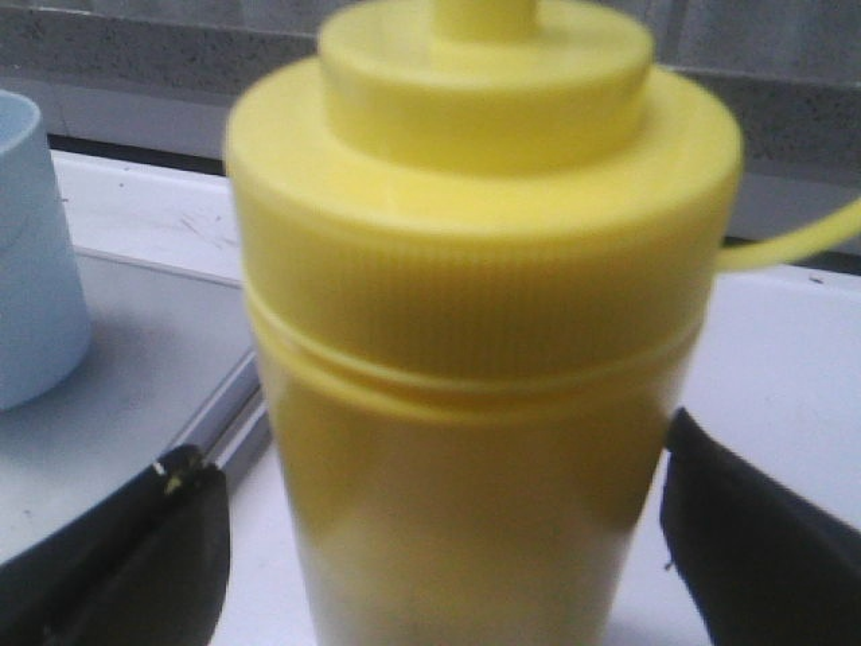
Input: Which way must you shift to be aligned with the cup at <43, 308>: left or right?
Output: I'd say left.
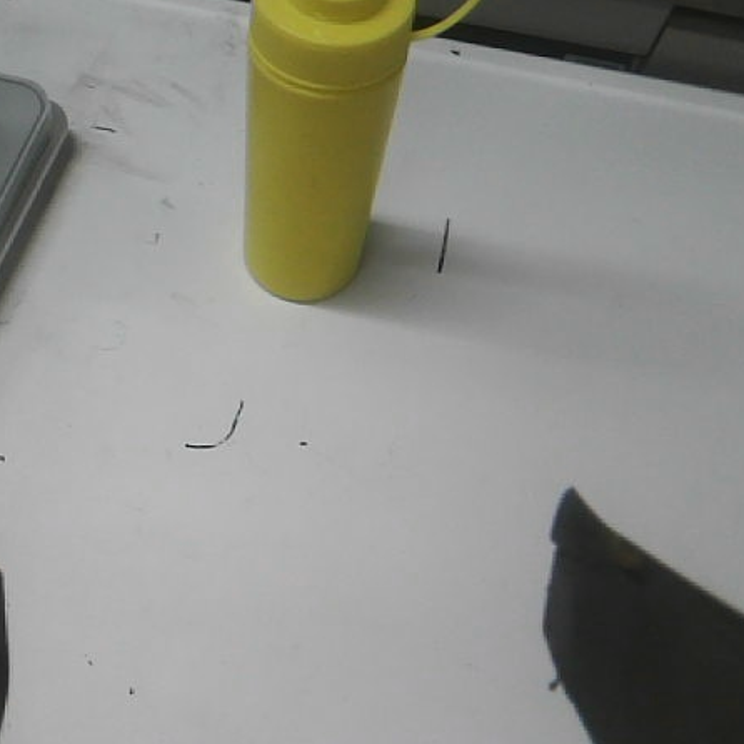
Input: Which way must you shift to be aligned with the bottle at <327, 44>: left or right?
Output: I'd say right.
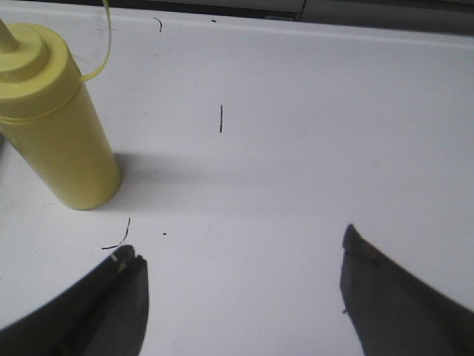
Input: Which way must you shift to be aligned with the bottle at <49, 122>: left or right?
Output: I'd say left.
